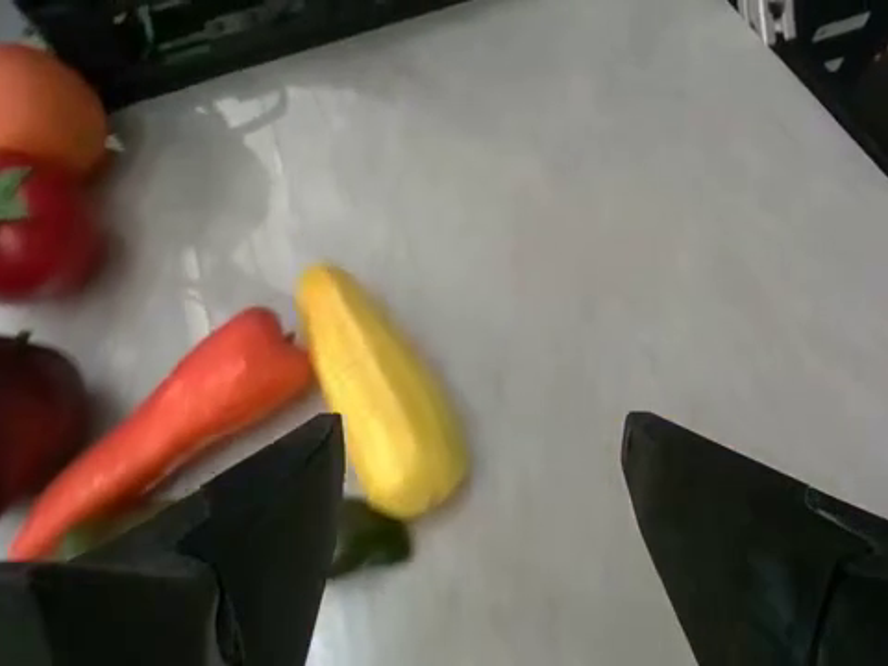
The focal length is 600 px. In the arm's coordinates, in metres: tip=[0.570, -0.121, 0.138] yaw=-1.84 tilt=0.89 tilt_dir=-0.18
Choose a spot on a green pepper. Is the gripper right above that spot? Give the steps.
Green pepper: pixel (370, 535)
Spot straight below the gripper: (496, 570)
Error right in the image ≈ -0.045 m
Error up in the image ≈ 0.010 m
Image right, in the arm's axes = (cos(yaw), sin(yaw)) = (cos(-1.84), sin(-1.84)) = (-0.266, -0.964)
Image up, in the arm's axes = (-sin(yaw), cos(yaw)) = (0.964, -0.266)
Move = error right * image right + error up * image up = -0.045 * (-0.266, -0.964) + 0.010 * (0.964, -0.266) = (0.022, 0.041) m
Goal = tip + move = (0.570, -0.121) + (0.022, 0.041) = (0.592, -0.080) m
Length of the move = sqrt(0.022^2 + 0.041^2) = 0.047 m
Lined up (within 0.02 m)? 0.047 >= 0.02, so no
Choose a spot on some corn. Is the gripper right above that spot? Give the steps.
Corn: pixel (404, 437)
Spot straight below the gripper: (496, 570)
Error right in the image ≈ -0.031 m
Error up in the image ≈ 0.039 m
Image right, in the arm's axes = (cos(yaw), sin(yaw)) = (cos(-1.84), sin(-1.84)) = (-0.266, -0.964)
Image up, in the arm's axes = (-sin(yaw), cos(yaw)) = (0.964, -0.266)
Move = error right * image right + error up * image up = -0.031 * (-0.266, -0.964) + 0.039 * (0.964, -0.266) = (0.046, 0.020) m
Goal = tip + move = (0.570, -0.121) + (0.046, 0.020) = (0.616, -0.101) m
Length of the move = sqrt(0.046^2 + 0.020^2) = 0.050 m
Lined up (within 0.02 m)? 0.050 >= 0.02, so no
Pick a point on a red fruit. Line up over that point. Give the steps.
Red fruit: pixel (12, 239)
Spot straight below the gripper: (496, 570)
Error right in the image ≈ -0.196 m
Error up in the image ≈ 0.127 m
Image right, in the arm's axes = (cos(yaw), sin(yaw)) = (cos(-1.84), sin(-1.84)) = (-0.266, -0.964)
Image up, in the arm's axes = (-sin(yaw), cos(yaw)) = (0.964, -0.266)
Move = error right * image right + error up * image up = -0.196 * (-0.266, -0.964) + 0.127 * (0.964, -0.266) = (0.175, 0.155) m
Goal = tip + move = (0.570, -0.121) + (0.175, 0.155) = (0.745, 0.034) m
Length of the move = sqrt(0.175^2 + 0.155^2) = 0.234 m
Already lined up (within 0.02 m)? 0.234 >= 0.02, so no
